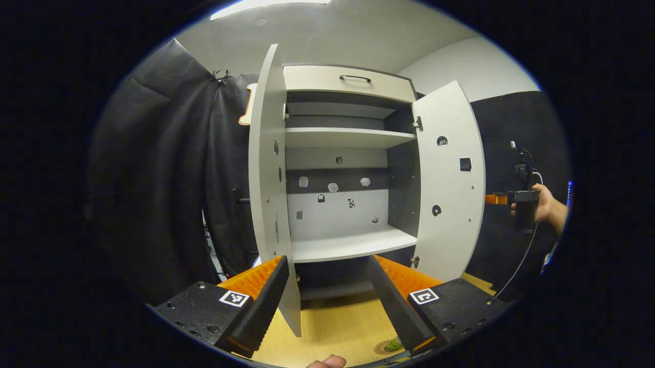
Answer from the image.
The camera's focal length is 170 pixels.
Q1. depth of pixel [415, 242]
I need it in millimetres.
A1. Looks like 512 mm.

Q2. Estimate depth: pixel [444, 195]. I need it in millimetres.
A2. 388 mm.

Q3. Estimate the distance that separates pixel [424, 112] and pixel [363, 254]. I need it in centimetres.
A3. Just about 58.7 cm.

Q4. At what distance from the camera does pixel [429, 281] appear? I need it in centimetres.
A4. About 7.9 cm.

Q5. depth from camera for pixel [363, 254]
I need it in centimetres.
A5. I'd say 48.5 cm.

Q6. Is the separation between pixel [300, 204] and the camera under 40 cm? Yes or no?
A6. no

